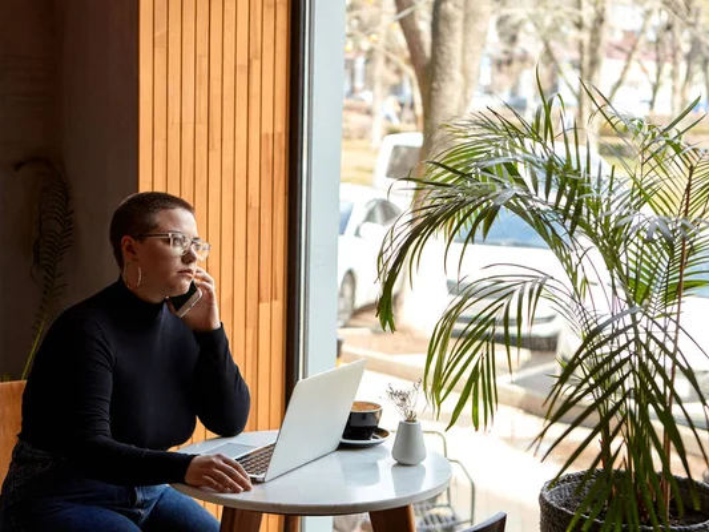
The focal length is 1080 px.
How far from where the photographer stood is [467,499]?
3461mm

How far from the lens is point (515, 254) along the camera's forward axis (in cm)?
318

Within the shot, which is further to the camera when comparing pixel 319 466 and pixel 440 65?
pixel 440 65

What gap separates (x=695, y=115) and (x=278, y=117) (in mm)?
1511

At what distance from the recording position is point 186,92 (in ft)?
11.5

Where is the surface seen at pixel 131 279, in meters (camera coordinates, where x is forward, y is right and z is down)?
(2.77, -0.57, 0.04)

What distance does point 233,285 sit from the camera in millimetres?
3718

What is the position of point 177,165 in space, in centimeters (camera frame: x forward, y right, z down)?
(352, -57, -33)

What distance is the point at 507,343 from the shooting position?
2.49 meters

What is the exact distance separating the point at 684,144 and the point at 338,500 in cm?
114

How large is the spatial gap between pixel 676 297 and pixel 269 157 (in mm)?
1647

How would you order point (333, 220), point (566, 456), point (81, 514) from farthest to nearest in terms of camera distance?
point (333, 220), point (566, 456), point (81, 514)

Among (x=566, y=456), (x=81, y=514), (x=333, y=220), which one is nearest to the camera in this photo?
(x=81, y=514)

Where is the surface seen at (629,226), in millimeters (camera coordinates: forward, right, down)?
(2411, 615, -88)

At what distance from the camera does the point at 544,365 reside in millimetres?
3156

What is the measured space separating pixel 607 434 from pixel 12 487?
1.44 metres

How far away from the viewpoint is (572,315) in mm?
2804

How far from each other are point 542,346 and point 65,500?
4.58 feet

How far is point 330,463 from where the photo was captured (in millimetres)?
2716

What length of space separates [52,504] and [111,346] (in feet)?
1.31

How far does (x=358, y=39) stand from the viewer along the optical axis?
3650 mm

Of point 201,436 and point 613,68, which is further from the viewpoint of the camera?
point 201,436

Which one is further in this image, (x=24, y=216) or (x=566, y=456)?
(x=24, y=216)
